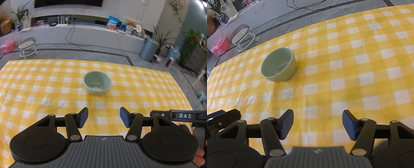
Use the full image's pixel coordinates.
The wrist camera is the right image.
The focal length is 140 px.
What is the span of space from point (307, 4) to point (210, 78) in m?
1.239

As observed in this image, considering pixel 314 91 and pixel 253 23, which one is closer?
pixel 314 91

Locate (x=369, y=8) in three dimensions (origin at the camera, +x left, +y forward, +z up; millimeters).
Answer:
(-485, 973, 628)

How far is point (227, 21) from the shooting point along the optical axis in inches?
60.99

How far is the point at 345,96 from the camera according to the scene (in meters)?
0.265

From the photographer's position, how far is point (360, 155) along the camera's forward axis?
0.175ft

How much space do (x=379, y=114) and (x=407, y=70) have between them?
11.2cm

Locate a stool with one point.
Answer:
[243, 35]

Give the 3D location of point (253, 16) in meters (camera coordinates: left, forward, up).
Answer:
(0.719, 1.476, 0.817)

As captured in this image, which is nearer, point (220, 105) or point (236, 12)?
point (220, 105)

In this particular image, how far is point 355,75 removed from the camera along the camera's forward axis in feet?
0.918

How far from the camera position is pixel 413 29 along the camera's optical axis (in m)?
0.272

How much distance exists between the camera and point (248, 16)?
1.464 meters

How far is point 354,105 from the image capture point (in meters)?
0.248

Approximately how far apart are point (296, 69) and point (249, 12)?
59.89 inches

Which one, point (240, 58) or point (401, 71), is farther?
point (240, 58)

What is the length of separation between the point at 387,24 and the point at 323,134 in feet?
1.060

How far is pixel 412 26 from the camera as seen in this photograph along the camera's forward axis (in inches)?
10.90
